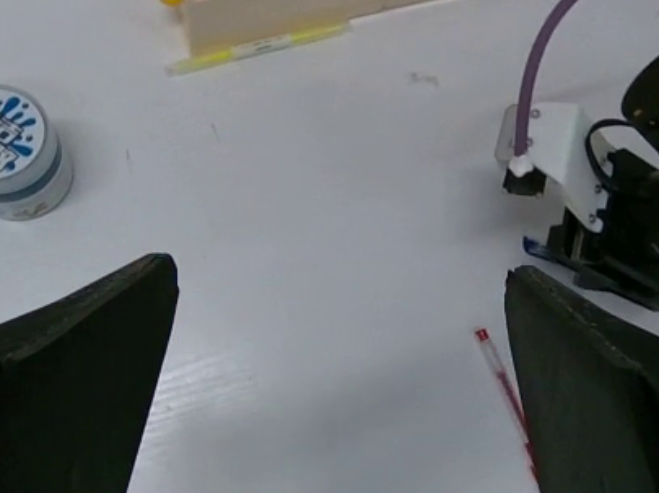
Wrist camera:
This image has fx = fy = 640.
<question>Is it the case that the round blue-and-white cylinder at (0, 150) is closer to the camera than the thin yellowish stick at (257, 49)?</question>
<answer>yes</answer>
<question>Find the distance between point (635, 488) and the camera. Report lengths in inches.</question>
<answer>3.0 in</answer>
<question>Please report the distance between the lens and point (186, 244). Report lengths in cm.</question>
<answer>45.0 cm</answer>
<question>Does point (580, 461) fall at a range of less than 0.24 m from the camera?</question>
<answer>yes</answer>
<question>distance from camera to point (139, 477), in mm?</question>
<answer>409 mm</answer>
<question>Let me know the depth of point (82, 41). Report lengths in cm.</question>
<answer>47.6 cm</answer>
